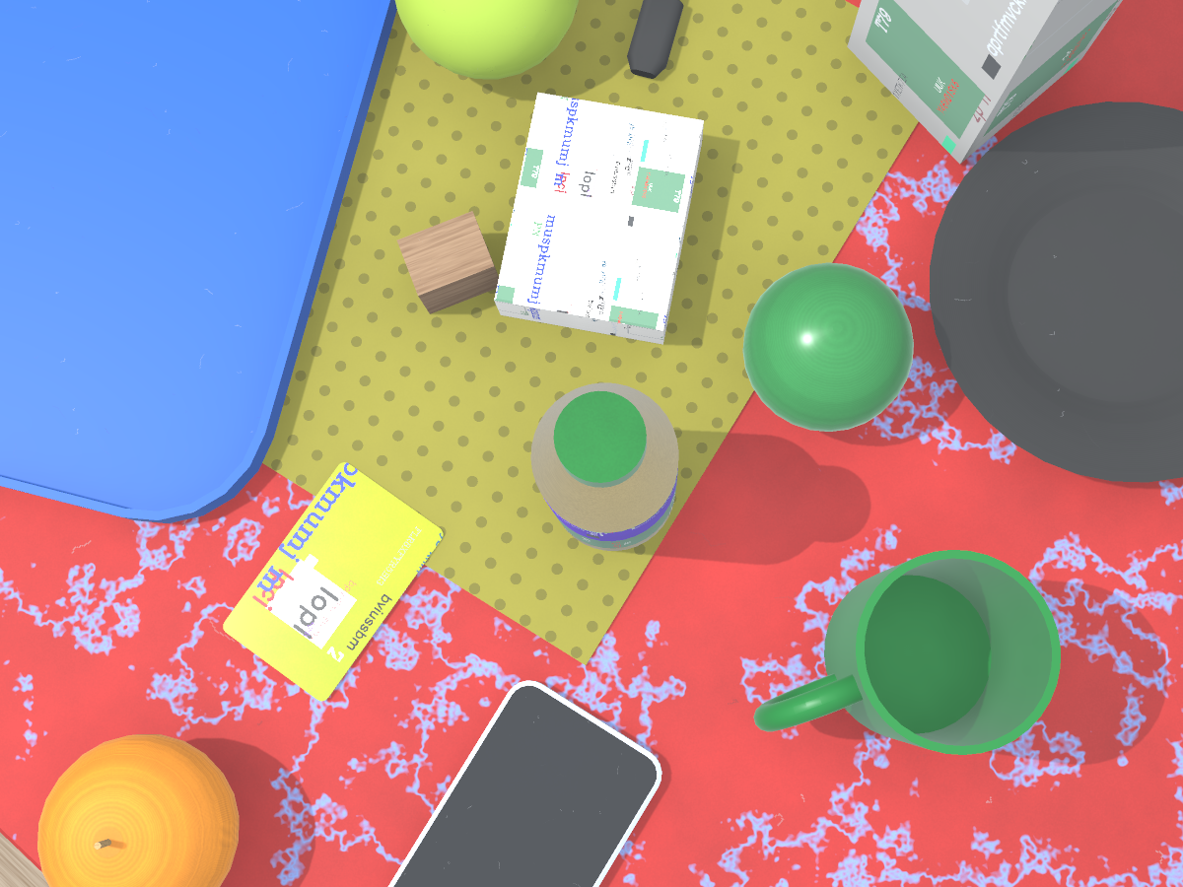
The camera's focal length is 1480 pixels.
- depth reading for the box @ column 599, row 218: 60.7 cm
- the card_width: 5.4 cm
- object width the box @ column 599, row 218: 7.0 cm
- longest side of the card: 8.5 cm
- lens-to-card distance: 61.6 cm
